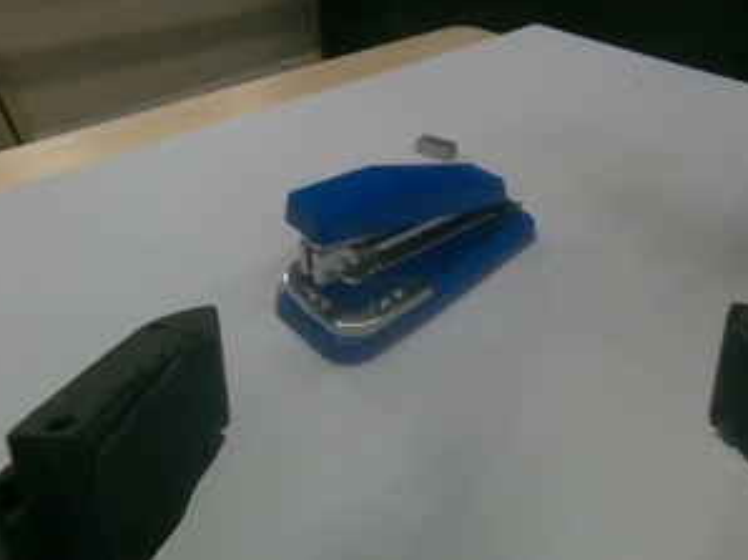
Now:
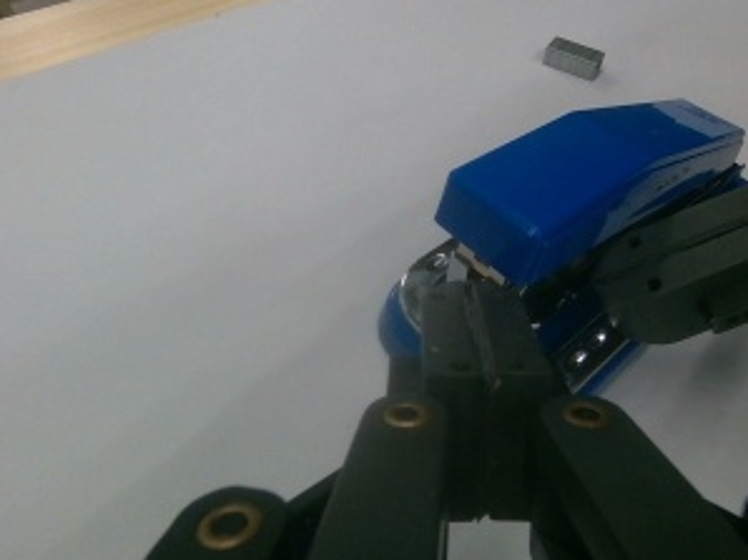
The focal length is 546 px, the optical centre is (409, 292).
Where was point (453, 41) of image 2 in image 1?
[353, 140]
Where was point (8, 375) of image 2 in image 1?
[43, 334]
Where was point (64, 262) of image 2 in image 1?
[79, 276]
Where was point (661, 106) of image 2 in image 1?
[440, 164]
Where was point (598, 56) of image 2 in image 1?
[451, 145]
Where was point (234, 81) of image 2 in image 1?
[198, 171]
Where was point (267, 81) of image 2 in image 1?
[220, 170]
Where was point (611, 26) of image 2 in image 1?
[469, 125]
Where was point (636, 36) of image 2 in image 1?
[486, 131]
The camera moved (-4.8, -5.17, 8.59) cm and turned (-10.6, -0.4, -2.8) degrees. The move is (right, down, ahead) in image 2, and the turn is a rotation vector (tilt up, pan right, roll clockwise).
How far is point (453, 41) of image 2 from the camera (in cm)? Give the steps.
Match in image 1: (353, 140)
Lens distortion: small
Without the rotation = (353, 140) rotated by (10.6, 0.4, 2.8) degrees = (364, 21)
Parallax in x = 364 - 453 = -89 px
Pixels from centre = 364 - 409 = -45 px
Depth = (focal length * move right - pixels from centre * move ahead) / parallax = (546 * (-4.8) - (-45) * 8.59) / (-89) = (-2620.8 - (-386.55)) / (-89) = -2234.25 / (-89) = 25.1 cm
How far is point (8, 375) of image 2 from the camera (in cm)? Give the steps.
Match in image 1: (43, 334)
Lens distortion: small
Without the rotation = (43, 334) rotated by (10.6, 0.4, 2.8) degrees = (47, 215)
Parallax in y = 215 - 375 = -160 px
Pixels from centre = 215 - 292 = -77 px
Depth = (focal length * move down - pixels from centre * move ahead) / parallax = (546 * (-5.17) - (-77) * 8.59) / (-160) = (-2822.82 - (-661.43)) / (-160) = -2161.39 / (-160) = 13.5 cm
